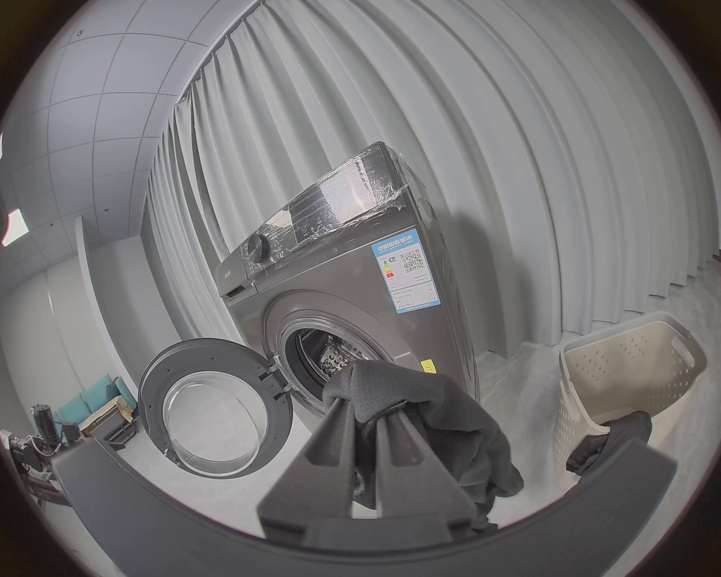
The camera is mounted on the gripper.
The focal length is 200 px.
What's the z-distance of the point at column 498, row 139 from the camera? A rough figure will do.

527 millimetres

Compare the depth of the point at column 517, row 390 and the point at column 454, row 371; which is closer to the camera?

the point at column 454, row 371

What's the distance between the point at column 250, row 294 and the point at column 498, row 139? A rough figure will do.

983 millimetres

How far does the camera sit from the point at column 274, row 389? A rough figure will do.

497 millimetres

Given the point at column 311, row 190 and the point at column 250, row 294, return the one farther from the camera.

the point at column 250, row 294

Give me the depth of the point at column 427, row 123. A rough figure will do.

602 millimetres

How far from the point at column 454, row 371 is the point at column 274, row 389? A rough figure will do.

479 millimetres

